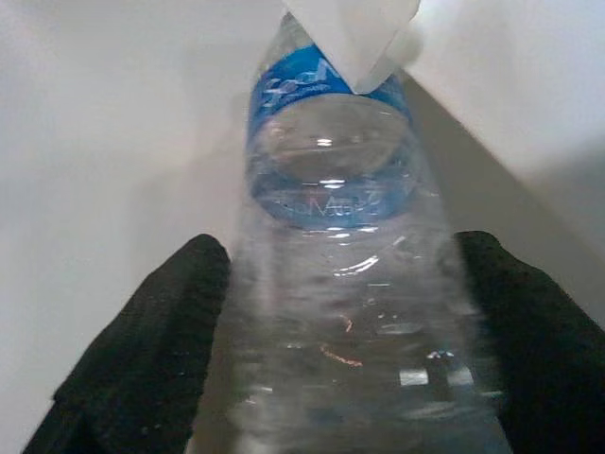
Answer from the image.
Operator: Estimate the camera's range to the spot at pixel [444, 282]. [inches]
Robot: 3.1 inches.
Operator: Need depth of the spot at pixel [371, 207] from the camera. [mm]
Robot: 86 millimeters.
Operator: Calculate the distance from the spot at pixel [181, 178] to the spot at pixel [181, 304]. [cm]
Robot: 7.3 centimeters.
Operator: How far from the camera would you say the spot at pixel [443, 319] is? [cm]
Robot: 7.3 centimeters.
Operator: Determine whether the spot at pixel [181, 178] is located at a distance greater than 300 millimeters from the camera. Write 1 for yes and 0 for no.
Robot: 0
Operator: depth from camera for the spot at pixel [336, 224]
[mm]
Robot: 85 millimeters.
